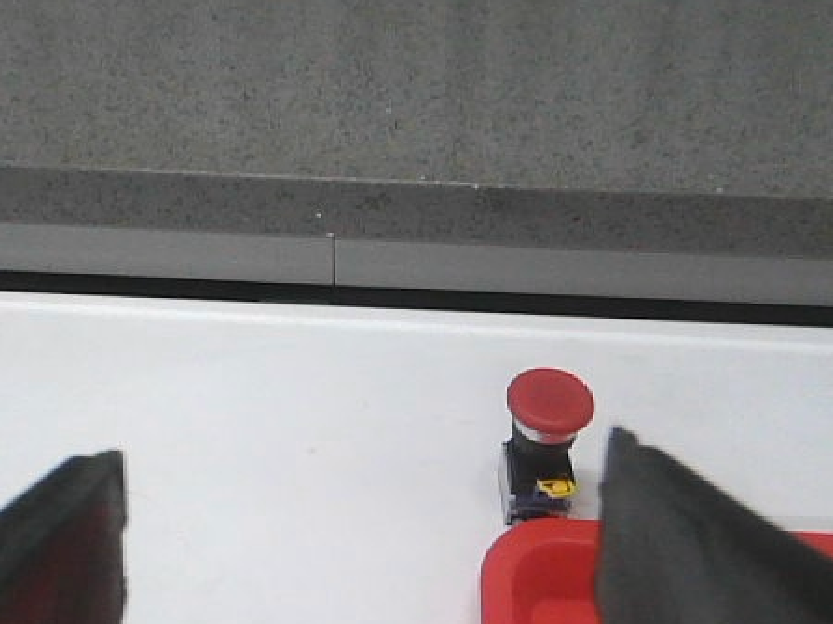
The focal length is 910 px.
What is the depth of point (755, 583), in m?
0.083
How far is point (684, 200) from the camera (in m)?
0.494
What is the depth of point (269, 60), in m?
0.620
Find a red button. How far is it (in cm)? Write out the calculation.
Location: (548, 401)
Edge pixels: (522, 374), (578, 431)
Span in pixels = sqrt((578 - 522)**2 + (431 - 374)**2) = 80 px
True span ~ 3.7 cm
Depth = focal length * true span / span in pixels = 910 * 3.7 / 80 = 42.1 cm
